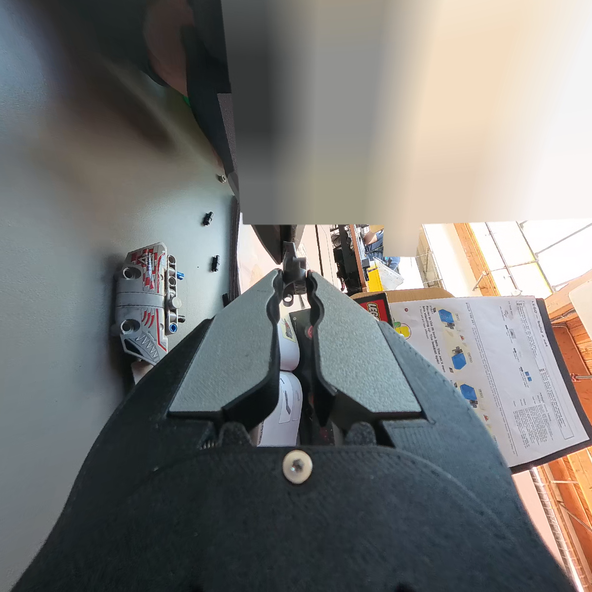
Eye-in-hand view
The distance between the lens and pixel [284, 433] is 0.270 m.
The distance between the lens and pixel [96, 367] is 0.129 m.
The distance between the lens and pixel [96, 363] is 0.130 m.
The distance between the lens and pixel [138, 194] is 0.176 m.
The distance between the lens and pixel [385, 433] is 0.060 m.
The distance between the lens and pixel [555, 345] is 0.522 m.
